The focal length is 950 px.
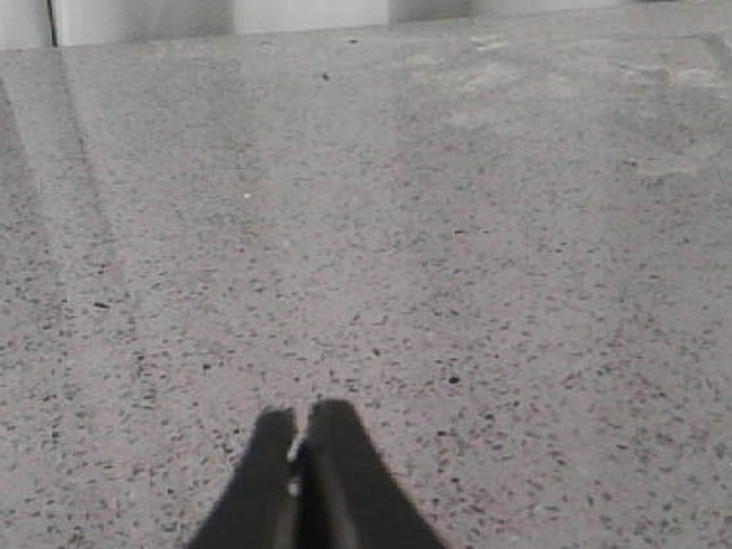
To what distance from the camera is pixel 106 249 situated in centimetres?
36.1

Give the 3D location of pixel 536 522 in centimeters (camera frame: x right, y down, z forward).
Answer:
(3.9, 5.8, 22.9)

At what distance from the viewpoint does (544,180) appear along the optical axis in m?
0.403

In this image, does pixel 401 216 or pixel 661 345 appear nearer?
pixel 661 345

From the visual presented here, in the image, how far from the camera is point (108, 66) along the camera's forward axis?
0.586 metres

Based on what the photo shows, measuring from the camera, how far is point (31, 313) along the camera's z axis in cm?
32.2

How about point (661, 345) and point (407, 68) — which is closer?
point (661, 345)

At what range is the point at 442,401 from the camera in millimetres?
270

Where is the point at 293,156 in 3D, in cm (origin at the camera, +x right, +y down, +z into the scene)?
(-3.4, -5.5, 44.0)

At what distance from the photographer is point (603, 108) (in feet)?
1.558

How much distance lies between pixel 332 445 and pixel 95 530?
0.149 m

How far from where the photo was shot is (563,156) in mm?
423

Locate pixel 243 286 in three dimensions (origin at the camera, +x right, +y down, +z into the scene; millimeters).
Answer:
(-43, 4, 333)

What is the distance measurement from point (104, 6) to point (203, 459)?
460 millimetres

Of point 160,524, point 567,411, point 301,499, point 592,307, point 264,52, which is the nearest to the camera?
point 301,499

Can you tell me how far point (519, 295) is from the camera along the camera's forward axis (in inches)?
12.56

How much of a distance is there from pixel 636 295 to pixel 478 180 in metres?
0.107

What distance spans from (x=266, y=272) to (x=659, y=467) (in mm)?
152

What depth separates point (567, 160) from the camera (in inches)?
16.55

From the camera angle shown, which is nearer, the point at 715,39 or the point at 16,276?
the point at 16,276

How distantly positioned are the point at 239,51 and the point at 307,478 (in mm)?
542

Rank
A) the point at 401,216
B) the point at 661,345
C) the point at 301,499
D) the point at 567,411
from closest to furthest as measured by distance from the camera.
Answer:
the point at 301,499 → the point at 567,411 → the point at 661,345 → the point at 401,216

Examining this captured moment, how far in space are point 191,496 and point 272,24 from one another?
46.8 cm
